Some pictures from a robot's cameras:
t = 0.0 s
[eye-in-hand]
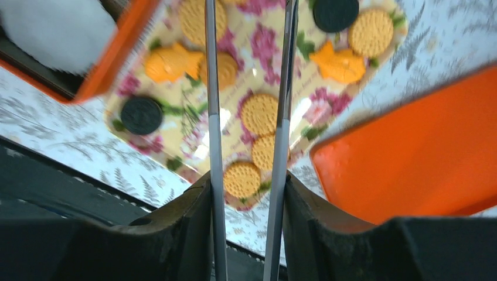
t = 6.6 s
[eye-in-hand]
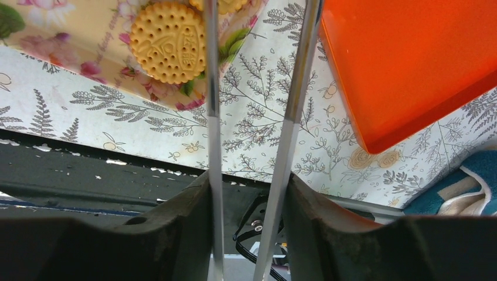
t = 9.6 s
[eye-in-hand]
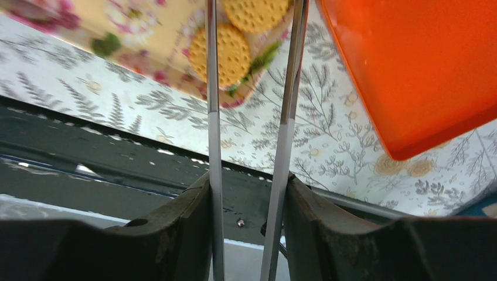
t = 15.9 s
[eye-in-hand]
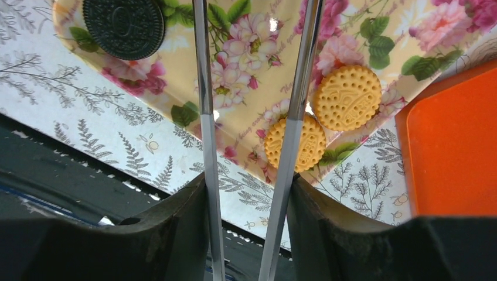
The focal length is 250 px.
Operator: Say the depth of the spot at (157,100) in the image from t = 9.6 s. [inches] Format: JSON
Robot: {"result_in": 9.0}
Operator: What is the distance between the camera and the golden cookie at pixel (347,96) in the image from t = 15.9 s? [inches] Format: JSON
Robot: {"result_in": 7.0}
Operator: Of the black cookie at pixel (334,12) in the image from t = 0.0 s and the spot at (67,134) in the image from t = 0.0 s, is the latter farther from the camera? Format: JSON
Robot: {"result": true}
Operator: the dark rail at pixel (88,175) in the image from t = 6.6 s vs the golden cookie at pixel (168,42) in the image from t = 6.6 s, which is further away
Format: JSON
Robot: {"result": "dark rail"}
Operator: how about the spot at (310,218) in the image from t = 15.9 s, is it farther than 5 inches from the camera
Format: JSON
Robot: {"result": false}
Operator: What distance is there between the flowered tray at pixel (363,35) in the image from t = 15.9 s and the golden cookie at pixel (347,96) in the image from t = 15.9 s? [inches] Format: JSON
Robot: {"result_in": 1.6}
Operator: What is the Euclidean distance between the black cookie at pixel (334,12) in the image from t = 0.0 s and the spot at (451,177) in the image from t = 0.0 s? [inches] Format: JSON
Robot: {"result_in": 11.4}
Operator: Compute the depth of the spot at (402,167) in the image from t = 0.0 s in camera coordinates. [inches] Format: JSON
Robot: {"result_in": 13.6}
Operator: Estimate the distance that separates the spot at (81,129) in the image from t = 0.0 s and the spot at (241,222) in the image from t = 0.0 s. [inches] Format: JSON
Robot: {"result_in": 9.3}
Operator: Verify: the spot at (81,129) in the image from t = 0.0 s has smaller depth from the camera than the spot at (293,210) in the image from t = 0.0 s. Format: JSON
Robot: {"result": false}
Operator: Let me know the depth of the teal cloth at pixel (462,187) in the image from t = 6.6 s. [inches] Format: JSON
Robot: {"result_in": 13.1}
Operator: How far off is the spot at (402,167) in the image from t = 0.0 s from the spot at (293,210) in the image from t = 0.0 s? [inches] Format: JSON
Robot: {"result_in": 12.6}
